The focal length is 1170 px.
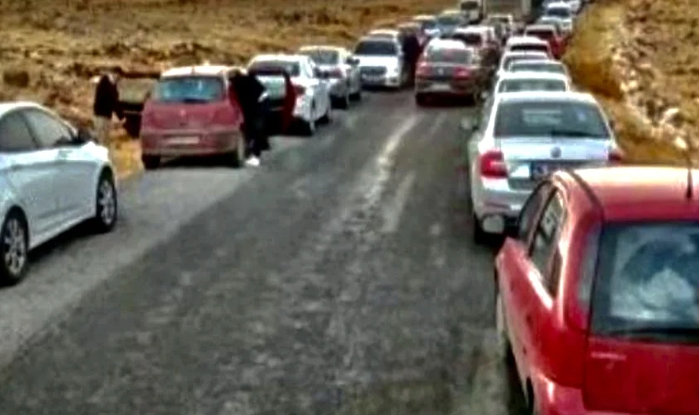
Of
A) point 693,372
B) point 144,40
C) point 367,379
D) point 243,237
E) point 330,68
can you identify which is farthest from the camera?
point 144,40

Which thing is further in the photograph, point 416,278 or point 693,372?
point 416,278

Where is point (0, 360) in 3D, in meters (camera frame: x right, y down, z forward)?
(-2.45, 1.07, 8.31)

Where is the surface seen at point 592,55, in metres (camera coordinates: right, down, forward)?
(8.62, -5.40, 41.22)

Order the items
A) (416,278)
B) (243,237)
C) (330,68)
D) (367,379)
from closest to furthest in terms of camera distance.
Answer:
(367,379) < (416,278) < (243,237) < (330,68)

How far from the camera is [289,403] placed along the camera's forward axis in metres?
7.37

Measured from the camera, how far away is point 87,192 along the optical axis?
41.7ft

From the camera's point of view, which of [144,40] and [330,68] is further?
[144,40]

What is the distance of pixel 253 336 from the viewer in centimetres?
890

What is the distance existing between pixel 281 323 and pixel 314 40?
53128mm

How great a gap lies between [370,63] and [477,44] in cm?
431

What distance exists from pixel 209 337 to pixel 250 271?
7.38 feet

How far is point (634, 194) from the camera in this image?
5.66 metres

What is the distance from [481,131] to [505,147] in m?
1.47

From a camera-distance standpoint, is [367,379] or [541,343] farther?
[367,379]

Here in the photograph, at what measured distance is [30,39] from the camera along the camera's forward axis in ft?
184

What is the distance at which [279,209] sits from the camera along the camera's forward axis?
1461 centimetres

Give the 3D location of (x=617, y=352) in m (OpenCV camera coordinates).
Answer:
(1.16, 0.63, 5.06)

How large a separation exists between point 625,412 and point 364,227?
834 centimetres

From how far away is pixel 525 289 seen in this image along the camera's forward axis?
253 inches

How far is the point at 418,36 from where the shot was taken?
151 feet

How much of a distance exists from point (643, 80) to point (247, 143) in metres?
18.4

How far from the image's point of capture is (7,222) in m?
10.6
